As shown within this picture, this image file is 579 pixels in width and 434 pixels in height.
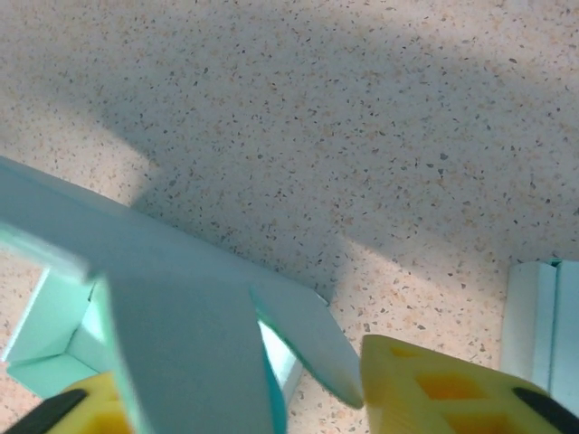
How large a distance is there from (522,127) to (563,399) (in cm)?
13.7

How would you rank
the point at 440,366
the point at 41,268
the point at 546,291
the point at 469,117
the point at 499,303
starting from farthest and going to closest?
the point at 41,268
the point at 469,117
the point at 499,303
the point at 546,291
the point at 440,366

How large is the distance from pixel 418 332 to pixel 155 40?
271 millimetres

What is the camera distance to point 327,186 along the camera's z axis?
8.41 inches

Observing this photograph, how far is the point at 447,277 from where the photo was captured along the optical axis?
0.19m

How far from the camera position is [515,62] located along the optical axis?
20.3 centimetres

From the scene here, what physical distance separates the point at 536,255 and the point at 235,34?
0.23 metres

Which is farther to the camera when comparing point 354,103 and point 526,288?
point 354,103

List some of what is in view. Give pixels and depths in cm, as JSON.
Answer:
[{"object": "pale teal strip", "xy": [543, 325], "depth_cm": 13.9}]

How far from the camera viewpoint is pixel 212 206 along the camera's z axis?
22.8 cm

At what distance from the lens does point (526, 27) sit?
8.07 inches

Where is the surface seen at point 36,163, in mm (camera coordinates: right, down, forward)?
(-195, -44, 269)

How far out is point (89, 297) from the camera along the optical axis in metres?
0.23

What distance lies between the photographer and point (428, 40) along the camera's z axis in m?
0.22

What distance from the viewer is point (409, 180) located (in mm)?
203

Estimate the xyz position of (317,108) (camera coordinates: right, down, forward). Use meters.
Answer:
(0.017, -0.071, 0.225)

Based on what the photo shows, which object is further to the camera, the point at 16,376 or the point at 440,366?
the point at 16,376

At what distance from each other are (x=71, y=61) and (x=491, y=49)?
30.6cm
